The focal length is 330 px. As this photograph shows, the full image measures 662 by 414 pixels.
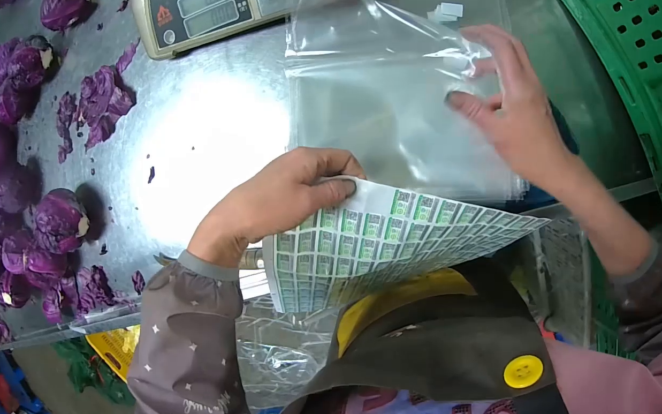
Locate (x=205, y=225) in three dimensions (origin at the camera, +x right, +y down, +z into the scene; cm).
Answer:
(-9.0, 1.1, 22.4)

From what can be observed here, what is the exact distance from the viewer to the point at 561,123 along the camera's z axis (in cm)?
32.5

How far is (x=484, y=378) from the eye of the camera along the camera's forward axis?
0.510 ft

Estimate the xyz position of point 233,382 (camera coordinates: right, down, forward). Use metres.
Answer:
(-0.090, 0.146, 0.244)

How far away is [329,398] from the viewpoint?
0.232 m

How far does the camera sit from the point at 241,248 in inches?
9.59

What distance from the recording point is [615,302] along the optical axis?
0.208 metres

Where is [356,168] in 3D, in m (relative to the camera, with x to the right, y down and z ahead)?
(0.020, -0.032, 0.273)

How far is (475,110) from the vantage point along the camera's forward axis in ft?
0.708

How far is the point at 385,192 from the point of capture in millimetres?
270

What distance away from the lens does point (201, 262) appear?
8.62 inches

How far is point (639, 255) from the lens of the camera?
179 mm
